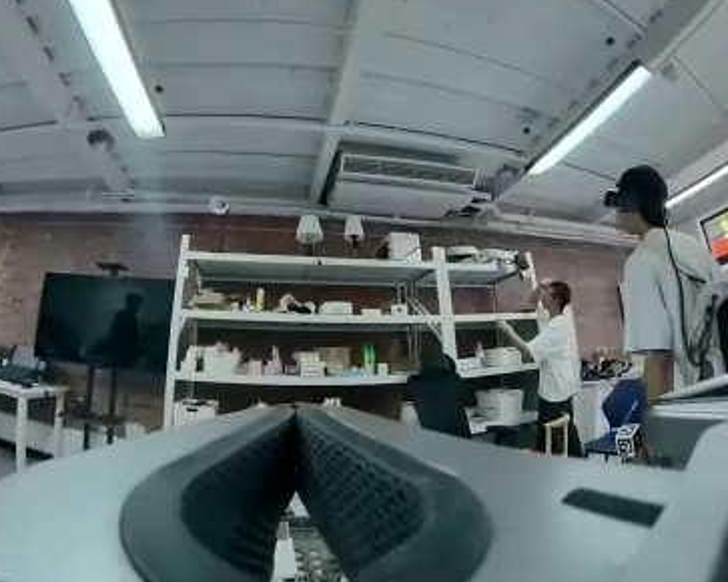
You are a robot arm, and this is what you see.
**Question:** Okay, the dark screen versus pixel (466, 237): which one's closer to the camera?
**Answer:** The dark screen, it seems.

